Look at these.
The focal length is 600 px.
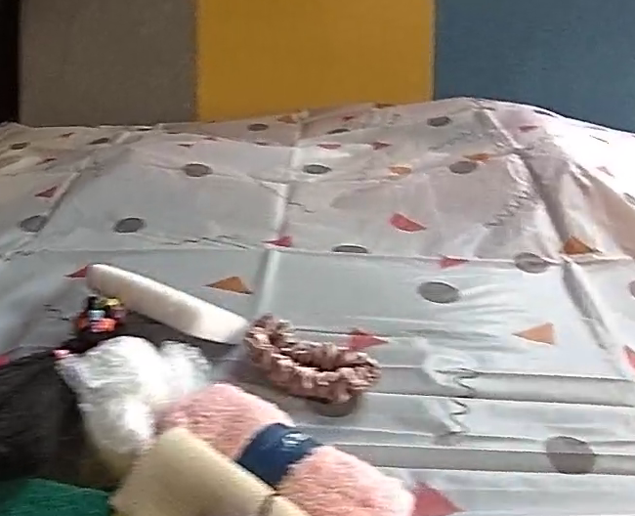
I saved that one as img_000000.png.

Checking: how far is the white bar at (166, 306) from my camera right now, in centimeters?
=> 34cm.
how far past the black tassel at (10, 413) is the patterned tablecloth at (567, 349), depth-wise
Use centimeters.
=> 15cm.
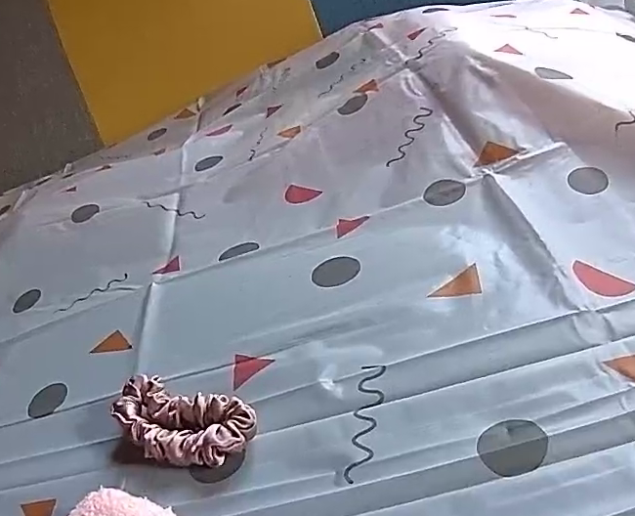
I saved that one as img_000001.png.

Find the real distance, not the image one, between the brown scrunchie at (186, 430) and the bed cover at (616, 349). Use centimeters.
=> 21cm.
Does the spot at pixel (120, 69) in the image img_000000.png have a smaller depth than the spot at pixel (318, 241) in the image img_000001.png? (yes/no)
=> No.
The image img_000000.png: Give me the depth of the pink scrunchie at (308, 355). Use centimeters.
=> 35cm.
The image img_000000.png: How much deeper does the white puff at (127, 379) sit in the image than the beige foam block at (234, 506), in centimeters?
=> 7cm.
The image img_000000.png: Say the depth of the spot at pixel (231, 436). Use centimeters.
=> 26cm.
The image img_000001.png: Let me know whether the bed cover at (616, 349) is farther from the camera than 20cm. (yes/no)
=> Yes.
